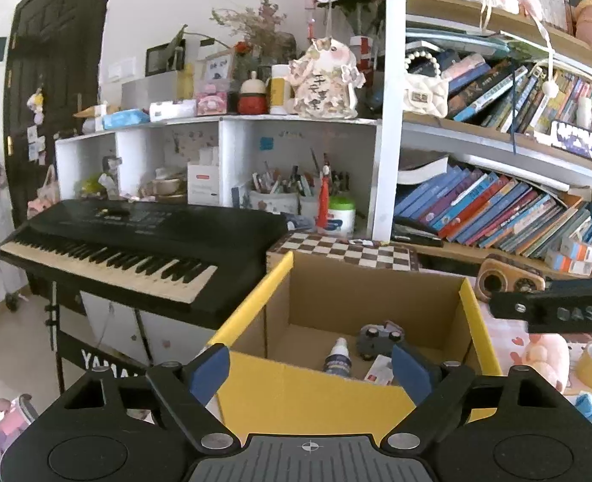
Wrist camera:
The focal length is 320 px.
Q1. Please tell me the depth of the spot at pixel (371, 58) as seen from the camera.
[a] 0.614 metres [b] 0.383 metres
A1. a

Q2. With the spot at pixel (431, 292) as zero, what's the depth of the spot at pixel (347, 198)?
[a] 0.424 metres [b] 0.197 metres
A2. a

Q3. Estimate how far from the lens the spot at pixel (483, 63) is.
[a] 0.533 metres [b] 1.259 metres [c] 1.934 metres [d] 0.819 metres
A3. a

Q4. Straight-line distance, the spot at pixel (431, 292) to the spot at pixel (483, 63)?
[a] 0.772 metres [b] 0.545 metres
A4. b

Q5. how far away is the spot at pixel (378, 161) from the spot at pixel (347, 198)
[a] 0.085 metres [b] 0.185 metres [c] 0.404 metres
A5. b

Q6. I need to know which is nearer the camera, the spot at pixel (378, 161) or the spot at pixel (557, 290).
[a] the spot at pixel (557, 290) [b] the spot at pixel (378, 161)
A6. a

